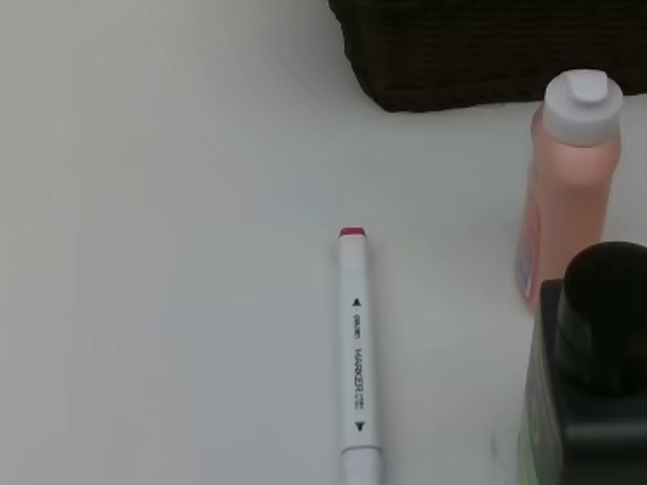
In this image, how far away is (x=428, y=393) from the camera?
0.426m

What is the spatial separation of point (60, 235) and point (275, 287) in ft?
0.347

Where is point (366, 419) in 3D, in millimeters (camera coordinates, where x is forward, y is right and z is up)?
(403, 16, -68)

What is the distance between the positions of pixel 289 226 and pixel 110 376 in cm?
10.8

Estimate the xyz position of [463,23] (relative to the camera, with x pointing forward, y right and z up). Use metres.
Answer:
(0.481, 0.063, 0.098)

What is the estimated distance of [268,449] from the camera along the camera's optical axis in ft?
1.357

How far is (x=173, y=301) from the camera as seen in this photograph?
0.466 meters

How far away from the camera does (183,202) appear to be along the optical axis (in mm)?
505

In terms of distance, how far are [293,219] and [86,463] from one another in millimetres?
148

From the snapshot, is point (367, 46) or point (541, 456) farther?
point (367, 46)

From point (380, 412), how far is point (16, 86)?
28.0 cm

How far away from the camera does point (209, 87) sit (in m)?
0.558

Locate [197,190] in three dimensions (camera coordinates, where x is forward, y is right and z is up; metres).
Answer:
(0.510, -0.060, 0.025)

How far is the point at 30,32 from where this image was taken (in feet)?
1.949

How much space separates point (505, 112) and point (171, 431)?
0.237 metres

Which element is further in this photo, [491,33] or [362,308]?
[491,33]

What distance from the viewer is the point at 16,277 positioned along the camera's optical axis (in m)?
0.480

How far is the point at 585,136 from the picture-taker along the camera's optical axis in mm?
372

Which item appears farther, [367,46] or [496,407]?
[367,46]

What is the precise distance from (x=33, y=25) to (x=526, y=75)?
0.270 metres

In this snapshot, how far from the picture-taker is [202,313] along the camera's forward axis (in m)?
0.460

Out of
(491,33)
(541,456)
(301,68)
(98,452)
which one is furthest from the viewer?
(301,68)

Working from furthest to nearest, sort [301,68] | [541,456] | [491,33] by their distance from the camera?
[301,68]
[491,33]
[541,456]
